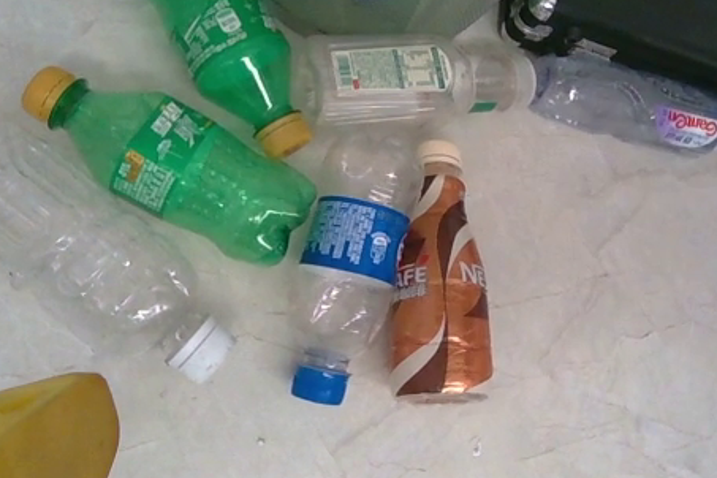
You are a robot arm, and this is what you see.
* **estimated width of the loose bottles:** 5.1cm
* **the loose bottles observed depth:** 35.7cm
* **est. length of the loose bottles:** 16.0cm
